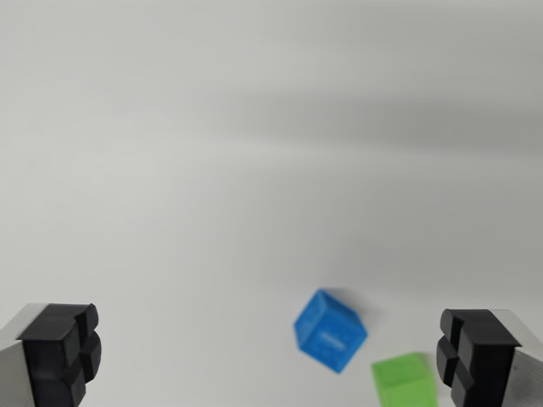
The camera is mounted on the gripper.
[request] Estimate the distance that separates the spot at pixel column 393, row 68 and the spot at pixel column 182, row 33. Measure in m.
[reply] 0.215
[request] Report the depth value at the spot at pixel column 182, row 33. Measure in m.
[reply] 0.429
[request] What's the straight distance from the spot at pixel column 215, row 142 over to the spot at pixel column 276, row 142 in m?
[reply] 0.063
[request] Checking: how far is the spot at pixel column 237, row 193 from my camera right now in m?
[reply] 0.460
